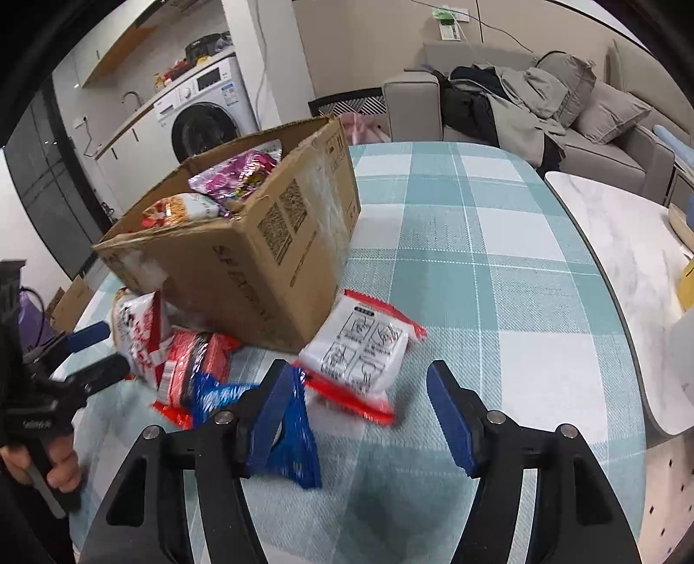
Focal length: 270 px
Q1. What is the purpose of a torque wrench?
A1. A torque wrench is used to tighten a fastener to a specified torque.

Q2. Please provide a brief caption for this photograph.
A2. Gripper above packets beside a carton

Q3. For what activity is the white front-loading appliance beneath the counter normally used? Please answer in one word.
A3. Laundry

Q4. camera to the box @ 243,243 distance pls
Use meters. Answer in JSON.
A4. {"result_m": 0.092}

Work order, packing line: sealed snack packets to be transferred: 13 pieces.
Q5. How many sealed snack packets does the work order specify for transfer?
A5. The work order specifies 13 pieces.

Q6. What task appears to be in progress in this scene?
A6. Wrapped packets appear to be being moved between a container and the table.

